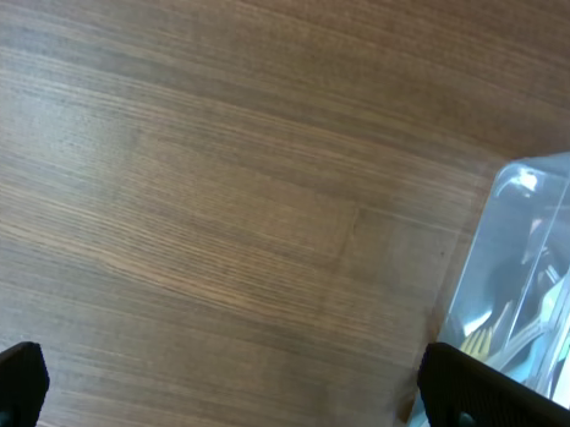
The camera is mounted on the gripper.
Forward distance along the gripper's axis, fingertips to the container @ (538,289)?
17.8 centimetres
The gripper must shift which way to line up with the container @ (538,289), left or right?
right
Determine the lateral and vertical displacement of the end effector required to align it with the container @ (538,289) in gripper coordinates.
right by 23.2 centimetres / down by 10.7 centimetres
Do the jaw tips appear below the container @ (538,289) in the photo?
yes
